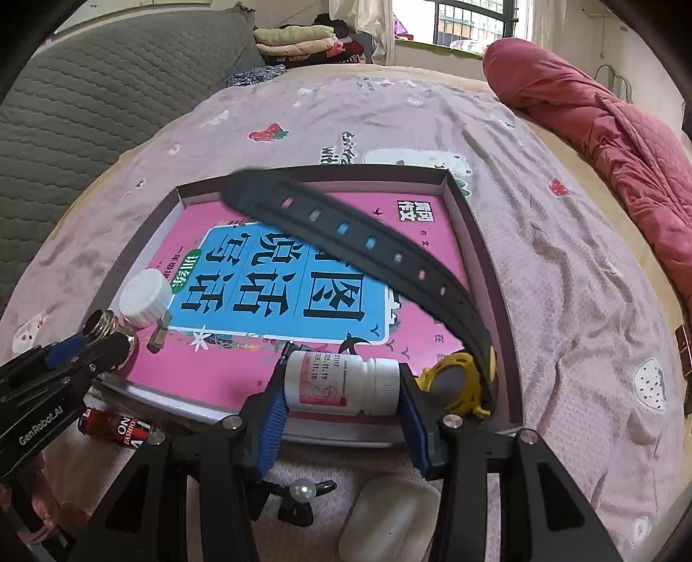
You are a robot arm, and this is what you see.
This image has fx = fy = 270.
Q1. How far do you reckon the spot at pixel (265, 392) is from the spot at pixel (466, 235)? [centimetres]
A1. about 17.4cm

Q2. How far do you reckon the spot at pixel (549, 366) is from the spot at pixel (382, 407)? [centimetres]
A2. about 13.3cm

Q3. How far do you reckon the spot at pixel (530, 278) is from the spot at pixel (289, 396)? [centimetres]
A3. about 20.6cm

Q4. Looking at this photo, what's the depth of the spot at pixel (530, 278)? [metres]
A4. about 0.184m

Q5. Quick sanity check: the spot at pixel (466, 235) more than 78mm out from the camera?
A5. yes

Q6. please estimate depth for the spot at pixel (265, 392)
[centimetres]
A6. about 9.3cm

